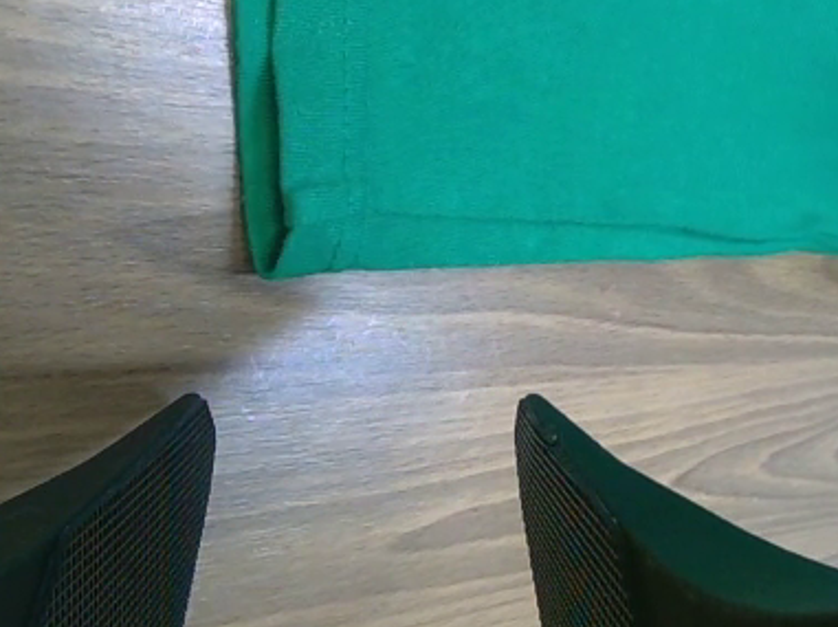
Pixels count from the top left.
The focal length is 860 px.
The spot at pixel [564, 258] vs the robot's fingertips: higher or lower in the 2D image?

higher

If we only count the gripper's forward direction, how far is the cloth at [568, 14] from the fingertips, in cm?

8.8 centimetres

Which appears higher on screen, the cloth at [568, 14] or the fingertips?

the cloth at [568, 14]

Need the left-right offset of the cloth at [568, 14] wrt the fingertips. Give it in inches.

1.7 inches right

